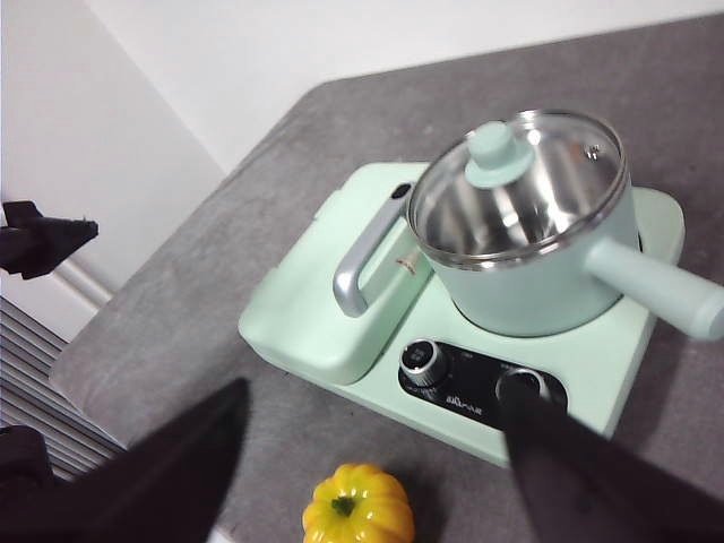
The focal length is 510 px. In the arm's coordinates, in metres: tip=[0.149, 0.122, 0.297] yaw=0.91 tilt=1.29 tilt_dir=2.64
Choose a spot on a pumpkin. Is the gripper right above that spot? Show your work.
Pumpkin: at (358, 506)
Spot straight below the gripper: below the picture
Gap right in the picture ~ -0.130 m
Gap up in the picture ~ 0.098 m
Picture right, in the arm's axes = (cos(yaw), sin(yaw)) = (cos(0.91), sin(0.91)) = (0.614, 0.790)
Picture up, in the arm's axes = (-sin(yaw), cos(yaw)) = (-0.790, 0.614)
Move = gap right * picture right + gap up * picture up = -0.130 * (0.614, 0.790) + 0.098 * (-0.790, 0.614) = (-0.157, -0.043) m
Goal = tip + move = (0.149, 0.122) + (-0.157, -0.043) = (-0.008, 0.079) m
Distance to move = sqrt((-0.157)**2 + (-0.043)**2) = 0.163 m
Lined up (within 0.02 m)? 0.163 >= 0.02, so no
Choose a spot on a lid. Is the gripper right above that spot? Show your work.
Lid: at (532, 180)
Spot straight below the gripper: below the picture
Gap right in the picture ~ 0.062 m
Gap up in the picture ~ 0.238 m
Picture right, in the arm's axes = (cos(yaw), sin(yaw)) = (cos(0.91), sin(0.91)) = (0.614, 0.790)
Picture up, in the arm's axes = (-sin(yaw), cos(yaw)) = (-0.790, 0.614)
Move = gap right * picture right + gap up * picture up = 0.062 * (0.614, 0.790) + 0.238 * (-0.790, 0.614) = (-0.150, 0.195) m
Goal = tip + move = (0.149, 0.122) + (-0.150, 0.195) = (-0.001, 0.317) m
Distance to move = sqrt((-0.150)**2 + 0.195**2) = 0.246 m
Lined up (within 0.02 m)? 0.246 >= 0.02, so no
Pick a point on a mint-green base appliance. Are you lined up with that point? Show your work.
Mint-green base appliance: at (292, 321)
Spot straight below the gripper: below the picture
Gap right in the picture ~ -0.176 m
Gap up in the picture ~ 0.259 m
Picture right, in the arm's axes = (cos(yaw), sin(yaw)) = (cos(0.91), sin(0.91)) = (0.614, 0.790)
Picture up, in the arm's axes = (-sin(yaw), cos(yaw)) = (-0.790, 0.614)
Move = gap right * picture right + gap up * picture up = -0.176 * (0.614, 0.790) + 0.259 * (-0.790, 0.614) = (-0.313, 0.020) m
Goal = tip + move = (0.149, 0.122) + (-0.313, 0.020) = (-0.164, 0.142) m
Distance to move = sqrt((-0.313)**2 + 0.020**2) = 0.314 m
Lined up (within 0.02 m)? 0.314 >= 0.02, so no
